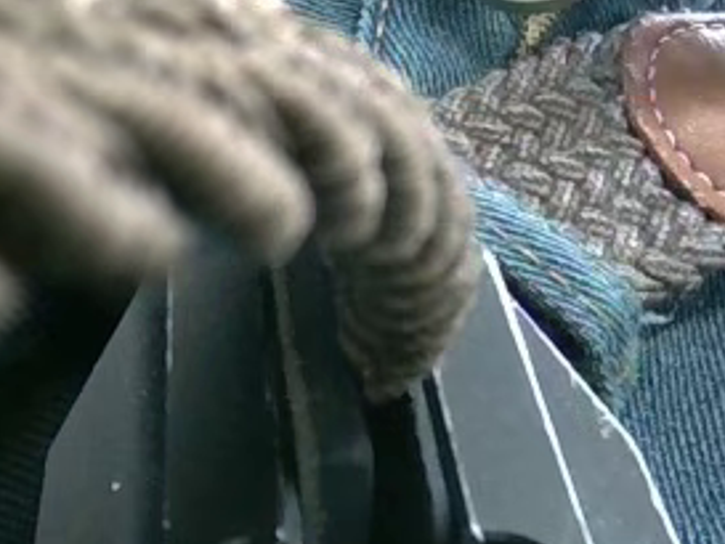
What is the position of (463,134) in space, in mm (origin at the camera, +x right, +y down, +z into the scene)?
(11, -16, 122)

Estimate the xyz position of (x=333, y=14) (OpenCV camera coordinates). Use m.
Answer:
(-0.004, -0.033, 0.130)

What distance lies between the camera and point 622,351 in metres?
0.11

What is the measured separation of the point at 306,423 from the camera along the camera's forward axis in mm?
63

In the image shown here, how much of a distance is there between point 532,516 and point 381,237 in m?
0.02

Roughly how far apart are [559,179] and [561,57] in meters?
0.02

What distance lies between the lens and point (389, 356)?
0.07 m

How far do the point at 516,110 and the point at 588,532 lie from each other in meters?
0.07

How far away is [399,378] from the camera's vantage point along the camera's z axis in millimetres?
65

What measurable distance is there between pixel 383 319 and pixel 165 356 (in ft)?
0.05

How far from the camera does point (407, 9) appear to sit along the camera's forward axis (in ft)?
0.44

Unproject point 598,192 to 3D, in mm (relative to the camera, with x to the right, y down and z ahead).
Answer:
(26, -9, 120)

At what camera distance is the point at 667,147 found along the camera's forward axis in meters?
0.13

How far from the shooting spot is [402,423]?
0.06 metres

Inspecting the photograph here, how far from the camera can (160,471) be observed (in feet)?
0.20

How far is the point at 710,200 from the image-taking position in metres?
0.12
